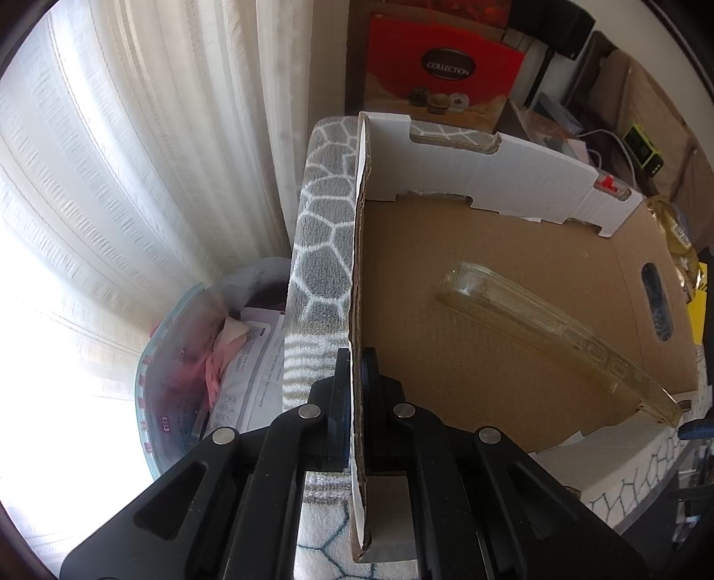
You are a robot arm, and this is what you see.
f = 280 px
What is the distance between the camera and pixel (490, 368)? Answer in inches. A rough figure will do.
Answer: Looks like 5 in.
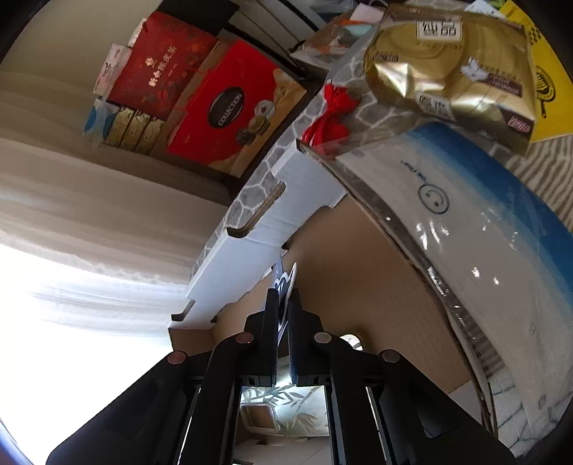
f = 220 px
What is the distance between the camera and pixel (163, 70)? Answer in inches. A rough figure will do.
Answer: Looks like 15 in.
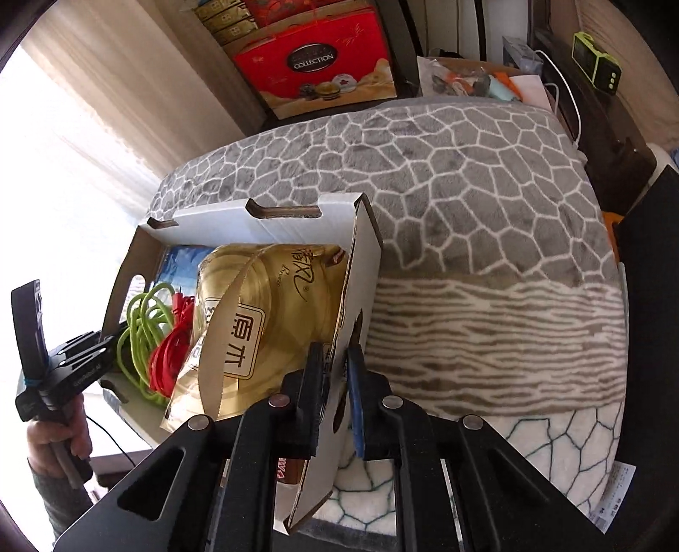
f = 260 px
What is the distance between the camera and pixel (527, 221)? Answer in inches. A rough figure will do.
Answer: Looks like 6 in.
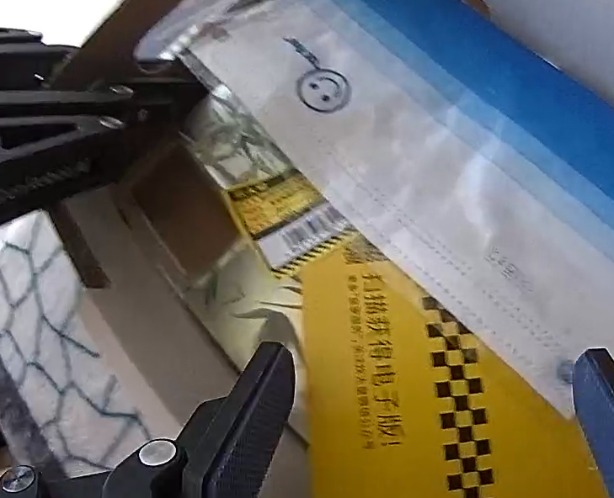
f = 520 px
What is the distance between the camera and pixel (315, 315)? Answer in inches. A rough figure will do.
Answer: Looks like 6 in.
